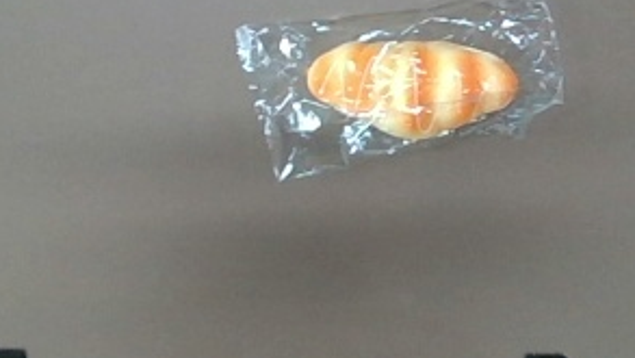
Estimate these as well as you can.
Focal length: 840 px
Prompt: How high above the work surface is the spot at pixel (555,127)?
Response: 0.0 centimetres.

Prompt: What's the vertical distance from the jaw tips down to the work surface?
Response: 38.5 centimetres.

